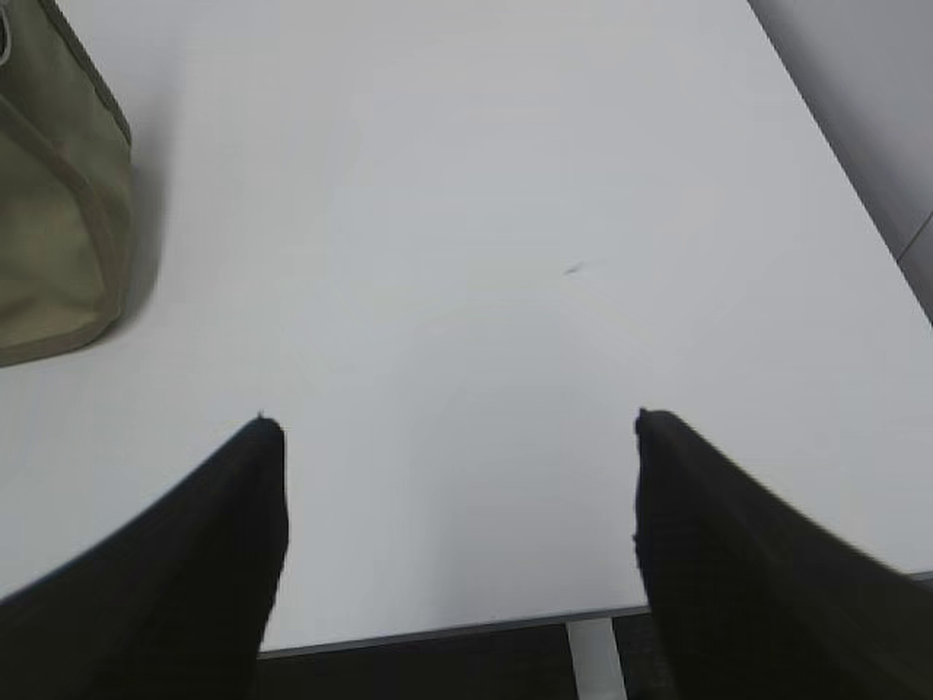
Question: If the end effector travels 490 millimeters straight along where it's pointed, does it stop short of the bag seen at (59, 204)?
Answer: nope

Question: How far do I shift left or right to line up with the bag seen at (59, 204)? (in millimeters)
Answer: left 192 millimeters

